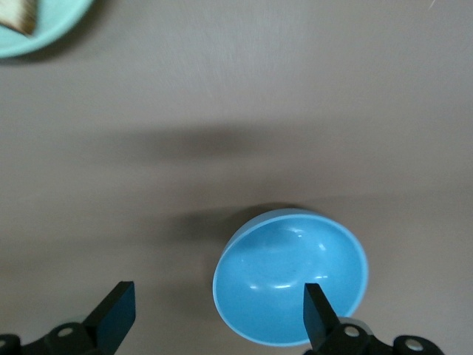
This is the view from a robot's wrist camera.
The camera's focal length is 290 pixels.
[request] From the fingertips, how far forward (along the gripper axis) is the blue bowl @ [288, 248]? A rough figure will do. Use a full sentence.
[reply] The forward offset of the blue bowl @ [288, 248] from the gripper's fingertips along the gripper's axis is 12 centimeters.
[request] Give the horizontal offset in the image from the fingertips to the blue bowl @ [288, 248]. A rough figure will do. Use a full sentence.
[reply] The side-to-side move that centers the gripper on the blue bowl @ [288, 248] is 6 centimeters right.
